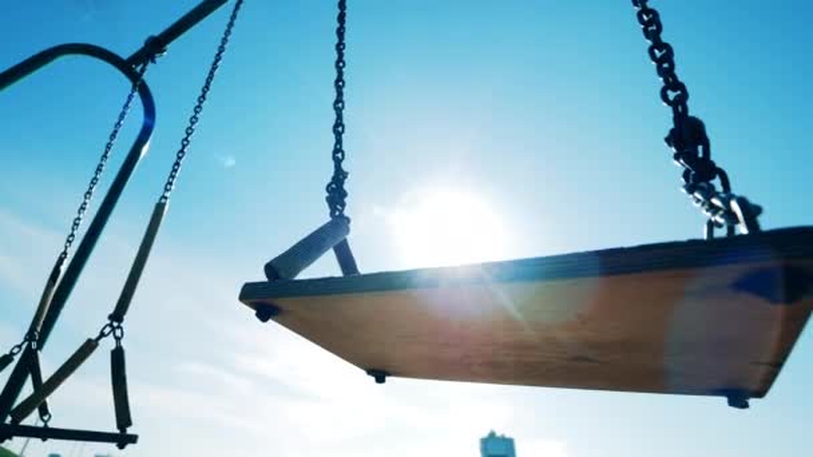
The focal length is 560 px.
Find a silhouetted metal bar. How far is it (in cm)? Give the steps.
Position in the image: (139, 263)
Edge pixels: (115, 321), (163, 202)
Span in the image = √((163 − 115)² + (321 − 202)²) = 128 px
Physical span ≈ 35.9 cm
Distance from the camera = focal length × physical span / span in the image = 560 × 35.9 / 128 = 157.1 cm
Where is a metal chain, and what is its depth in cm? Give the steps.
Position in the image: (102, 166)
Edge pixels: (59, 259), (147, 62)
Span in the image = √((147 − 59)² + (259 − 62)²) = 216 px
Physical span ≈ 75.3 cm
Distance from the camera = focal length × physical span / span in the image = 560 × 75.3 / 216 = 195.2 cm
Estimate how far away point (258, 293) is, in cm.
88.2
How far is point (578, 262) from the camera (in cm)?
70.6
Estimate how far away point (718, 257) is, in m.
0.656
